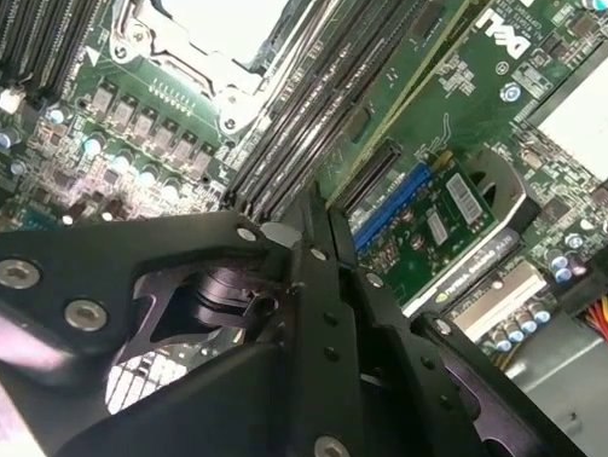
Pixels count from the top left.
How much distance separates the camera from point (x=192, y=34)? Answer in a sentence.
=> From where the picture was taken, point (x=192, y=34) is about 7.8 inches away.
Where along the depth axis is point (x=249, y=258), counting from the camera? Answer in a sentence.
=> The camera sees point (x=249, y=258) at a depth of 4.7 inches.
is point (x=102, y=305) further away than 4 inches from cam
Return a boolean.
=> false
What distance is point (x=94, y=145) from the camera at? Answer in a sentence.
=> Measured from the camera, point (x=94, y=145) is 8.8 inches away.
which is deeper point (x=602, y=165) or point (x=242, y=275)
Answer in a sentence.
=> Measured from the camera, the farther of point (x=602, y=165) and point (x=242, y=275) is point (x=602, y=165).
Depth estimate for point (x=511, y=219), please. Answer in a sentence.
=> The depth of point (x=511, y=219) is 6.6 inches.
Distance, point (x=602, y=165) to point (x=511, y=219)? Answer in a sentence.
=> Between point (x=602, y=165) and point (x=511, y=219), the distance is 3.3 inches.
